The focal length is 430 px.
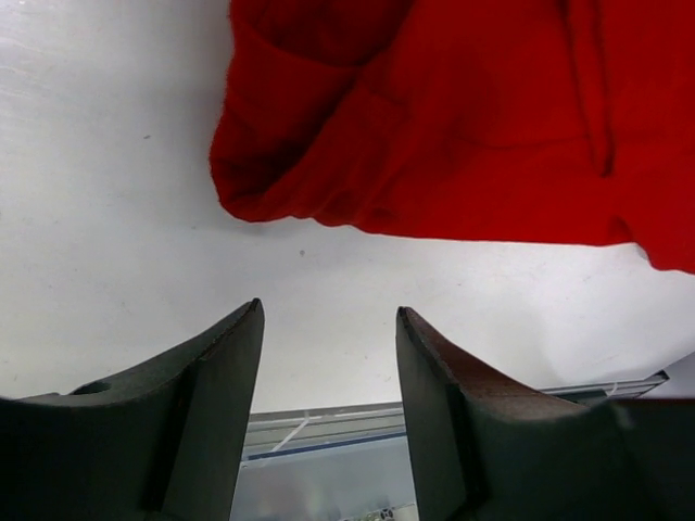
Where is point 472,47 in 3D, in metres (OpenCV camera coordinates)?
(0.039, -0.067, 0.130)

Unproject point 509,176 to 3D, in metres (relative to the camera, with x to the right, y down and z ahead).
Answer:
(0.071, -0.038, 0.184)

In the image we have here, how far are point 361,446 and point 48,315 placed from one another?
1.098 ft

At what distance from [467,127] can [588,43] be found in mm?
46

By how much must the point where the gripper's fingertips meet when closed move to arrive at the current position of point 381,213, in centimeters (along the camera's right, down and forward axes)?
(2.0, -3.8, 2.4)

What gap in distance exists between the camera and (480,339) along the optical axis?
0.33 metres

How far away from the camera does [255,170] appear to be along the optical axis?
13.9cm

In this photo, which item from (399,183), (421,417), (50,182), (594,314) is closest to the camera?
(421,417)

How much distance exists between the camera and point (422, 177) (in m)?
0.16

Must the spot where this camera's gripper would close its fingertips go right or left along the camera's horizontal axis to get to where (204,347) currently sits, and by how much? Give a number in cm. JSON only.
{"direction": "left", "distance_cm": 2.7}

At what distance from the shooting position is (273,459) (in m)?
0.38

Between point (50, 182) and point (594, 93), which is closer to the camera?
point (50, 182)

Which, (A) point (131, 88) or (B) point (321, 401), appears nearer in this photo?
(A) point (131, 88)

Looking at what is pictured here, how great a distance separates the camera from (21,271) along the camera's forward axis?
0.15 m

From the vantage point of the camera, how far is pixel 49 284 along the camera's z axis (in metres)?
0.16

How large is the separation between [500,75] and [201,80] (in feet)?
0.32

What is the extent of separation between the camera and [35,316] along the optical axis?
0.550 ft

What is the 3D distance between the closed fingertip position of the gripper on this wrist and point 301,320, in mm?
82

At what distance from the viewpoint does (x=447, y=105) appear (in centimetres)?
14.4

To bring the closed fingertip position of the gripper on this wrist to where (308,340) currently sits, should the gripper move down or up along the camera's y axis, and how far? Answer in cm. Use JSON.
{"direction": "down", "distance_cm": 2.7}

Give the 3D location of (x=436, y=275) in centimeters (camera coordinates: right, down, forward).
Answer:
(5.0, 0.7, 23.5)

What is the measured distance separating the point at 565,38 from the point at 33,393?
0.27m

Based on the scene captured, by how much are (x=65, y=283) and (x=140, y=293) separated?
0.03 m

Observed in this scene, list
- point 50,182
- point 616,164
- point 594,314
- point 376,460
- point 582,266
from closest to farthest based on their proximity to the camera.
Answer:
point 50,182, point 616,164, point 582,266, point 594,314, point 376,460

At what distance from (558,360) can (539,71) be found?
371mm

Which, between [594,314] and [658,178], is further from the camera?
[594,314]

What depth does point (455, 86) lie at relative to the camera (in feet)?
0.46
